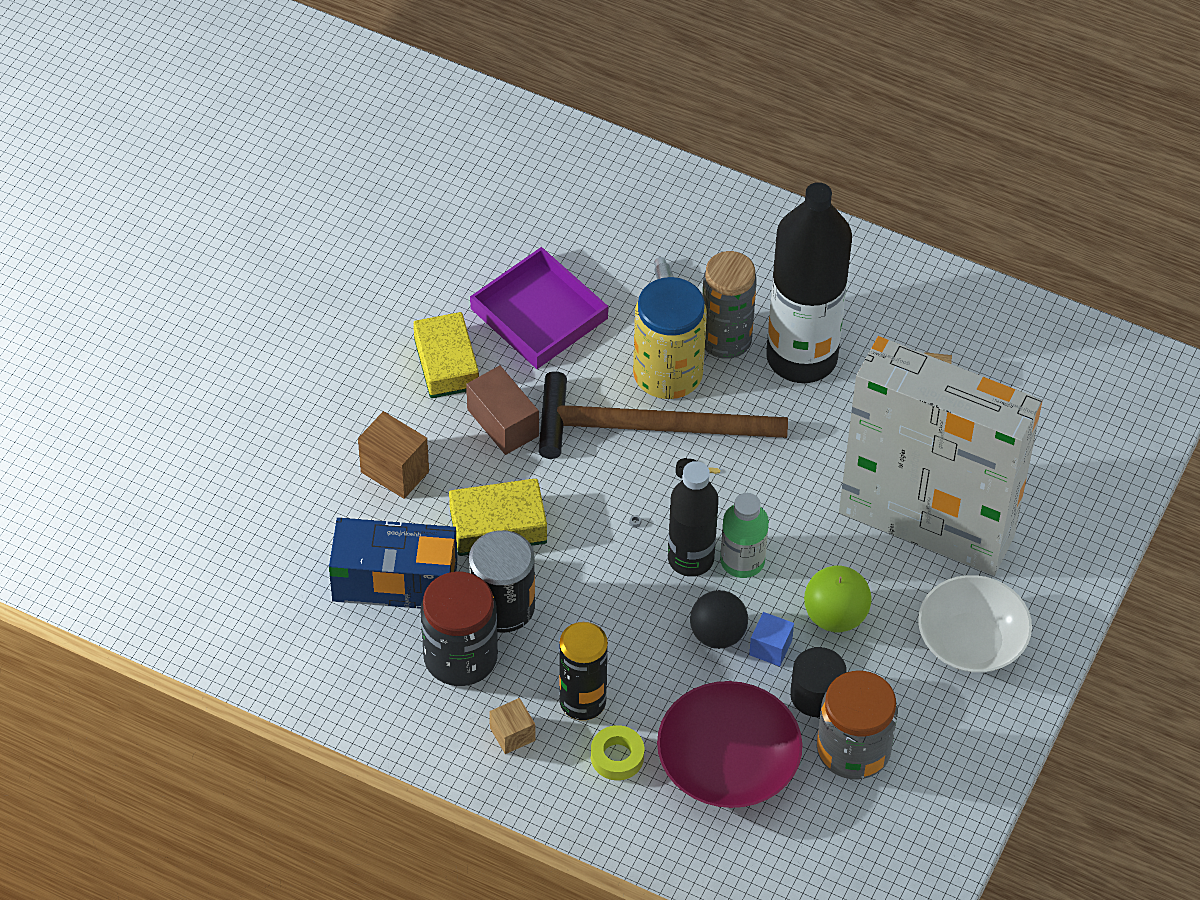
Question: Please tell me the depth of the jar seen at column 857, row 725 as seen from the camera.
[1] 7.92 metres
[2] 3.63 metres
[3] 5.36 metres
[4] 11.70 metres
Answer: [2]

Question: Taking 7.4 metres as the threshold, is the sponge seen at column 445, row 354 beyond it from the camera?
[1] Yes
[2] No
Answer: [2]

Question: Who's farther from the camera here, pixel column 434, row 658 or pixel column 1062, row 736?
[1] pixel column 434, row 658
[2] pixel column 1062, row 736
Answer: [2]

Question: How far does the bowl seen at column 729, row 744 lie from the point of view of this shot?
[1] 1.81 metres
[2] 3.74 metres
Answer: [2]

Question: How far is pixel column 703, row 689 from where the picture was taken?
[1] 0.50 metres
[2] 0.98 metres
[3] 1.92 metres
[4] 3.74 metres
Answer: [4]

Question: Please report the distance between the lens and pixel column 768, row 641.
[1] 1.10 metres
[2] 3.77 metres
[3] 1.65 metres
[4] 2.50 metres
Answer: [2]

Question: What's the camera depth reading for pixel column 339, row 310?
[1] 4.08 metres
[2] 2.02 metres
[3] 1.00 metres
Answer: [1]

